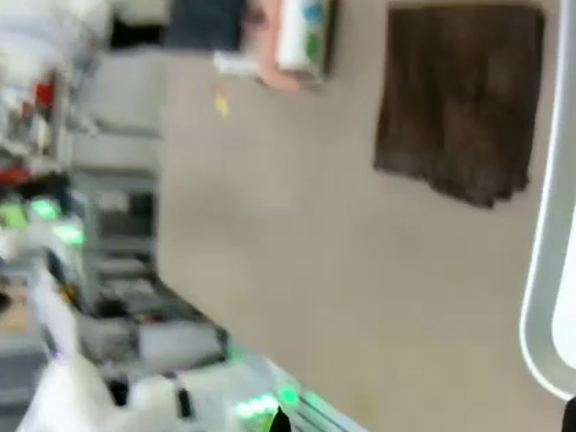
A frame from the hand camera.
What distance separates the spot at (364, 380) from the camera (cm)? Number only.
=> 48.3
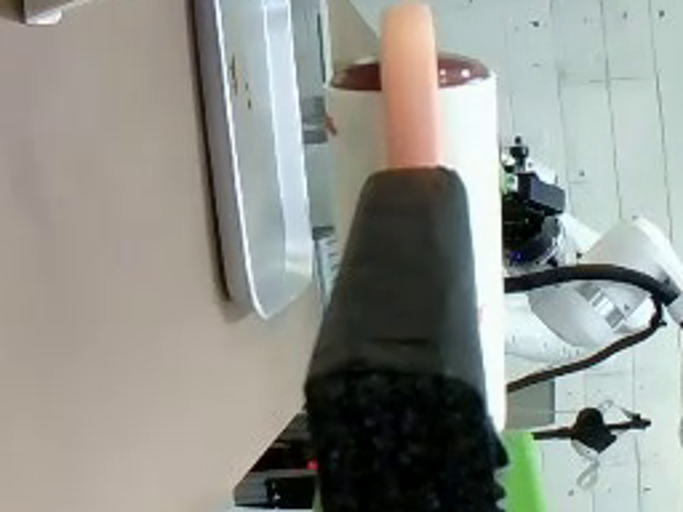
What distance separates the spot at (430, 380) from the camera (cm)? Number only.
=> 9.8
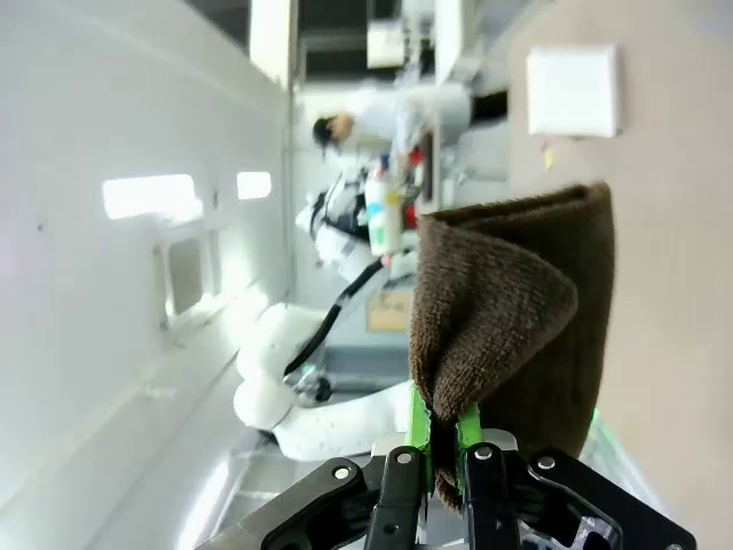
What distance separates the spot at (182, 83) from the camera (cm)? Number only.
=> 250.1
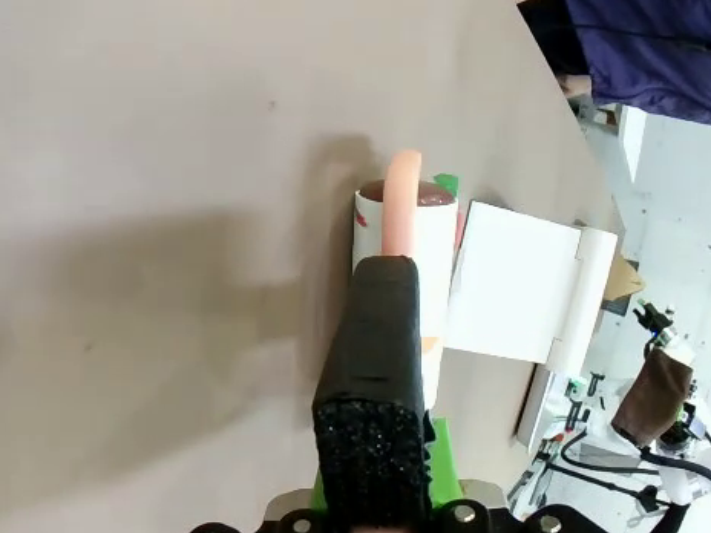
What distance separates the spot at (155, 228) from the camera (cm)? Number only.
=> 15.3
